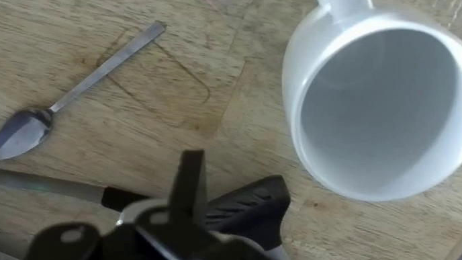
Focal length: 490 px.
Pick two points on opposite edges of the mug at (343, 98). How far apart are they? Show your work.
Real size ≈ 8.4 cm
Edge pixels: (297, 154), (418, 12)
Size in pixels = sqrt((418 - 297)^2 + (154 - 12)^2) = 187 px
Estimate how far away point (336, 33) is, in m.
0.22
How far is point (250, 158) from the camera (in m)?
0.36
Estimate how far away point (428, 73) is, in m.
0.27
